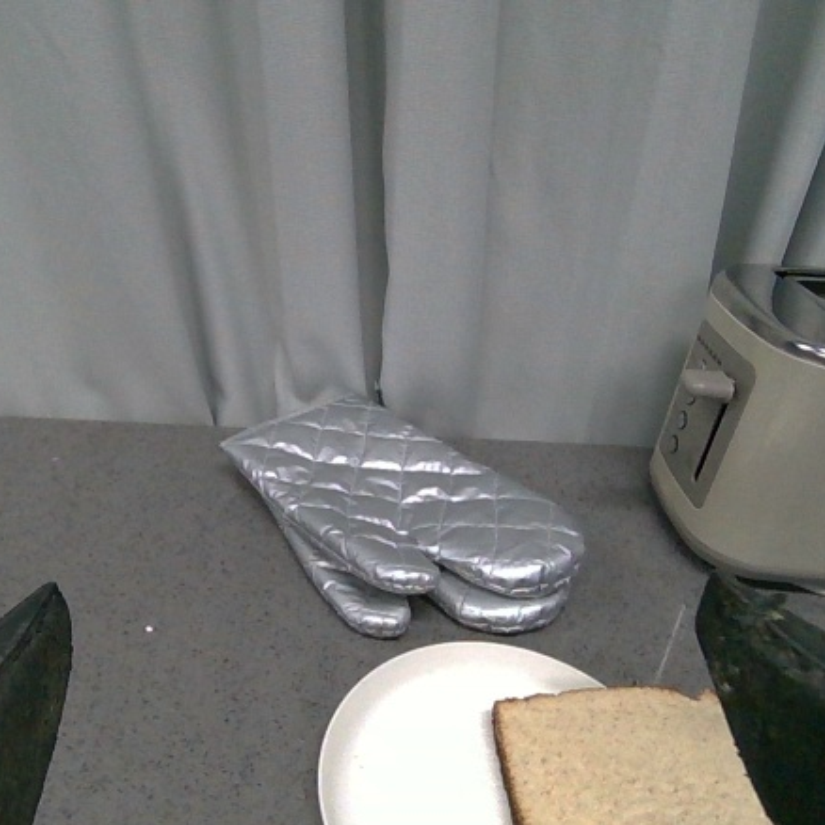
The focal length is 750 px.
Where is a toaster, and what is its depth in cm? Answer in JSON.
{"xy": [780, 456], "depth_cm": 47.8}
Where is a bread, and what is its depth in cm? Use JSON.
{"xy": [633, 799], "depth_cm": 36.9}
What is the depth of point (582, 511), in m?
0.61
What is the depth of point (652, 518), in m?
0.60
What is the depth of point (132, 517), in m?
0.59
